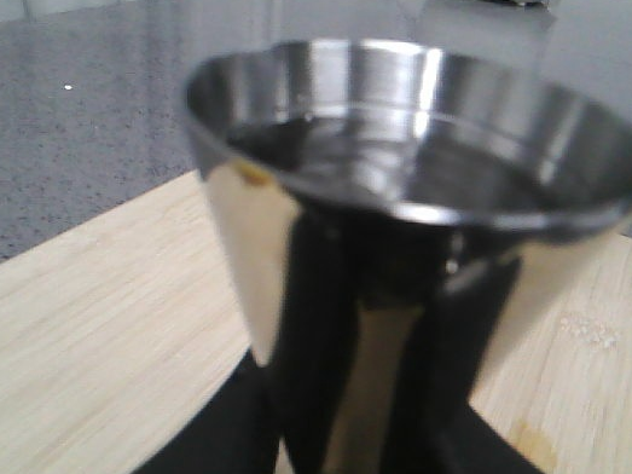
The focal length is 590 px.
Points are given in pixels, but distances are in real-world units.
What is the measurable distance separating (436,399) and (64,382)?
134mm

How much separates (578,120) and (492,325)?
39 mm

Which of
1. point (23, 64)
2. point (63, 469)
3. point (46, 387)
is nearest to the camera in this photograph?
point (63, 469)

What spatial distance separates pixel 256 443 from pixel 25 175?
270 mm

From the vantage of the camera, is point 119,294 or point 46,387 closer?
point 46,387

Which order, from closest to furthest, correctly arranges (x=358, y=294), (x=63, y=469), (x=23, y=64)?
(x=358, y=294) < (x=63, y=469) < (x=23, y=64)

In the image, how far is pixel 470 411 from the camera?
0.084m

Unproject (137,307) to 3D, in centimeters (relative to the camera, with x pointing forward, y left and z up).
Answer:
(20.2, 5.9, -2.3)

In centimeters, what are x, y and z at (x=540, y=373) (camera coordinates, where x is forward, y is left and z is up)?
(19.7, -7.4, -4.5)

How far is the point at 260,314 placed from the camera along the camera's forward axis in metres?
0.066

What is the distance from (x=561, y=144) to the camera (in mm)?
86

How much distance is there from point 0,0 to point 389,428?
0.576m

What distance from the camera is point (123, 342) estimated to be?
188 millimetres

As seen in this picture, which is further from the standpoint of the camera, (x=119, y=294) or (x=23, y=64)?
(x=23, y=64)

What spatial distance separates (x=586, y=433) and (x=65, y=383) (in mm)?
151

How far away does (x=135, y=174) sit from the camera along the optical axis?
12.33 inches

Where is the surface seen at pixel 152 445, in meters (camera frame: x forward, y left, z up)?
(0.158, 0.042, -0.053)

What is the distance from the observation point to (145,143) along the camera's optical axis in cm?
34.6

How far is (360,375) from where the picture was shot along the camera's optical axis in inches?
2.53

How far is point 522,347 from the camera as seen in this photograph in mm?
207

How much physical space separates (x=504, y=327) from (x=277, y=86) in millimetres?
55

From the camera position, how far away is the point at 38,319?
0.193 m

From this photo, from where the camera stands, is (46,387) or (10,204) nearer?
(46,387)
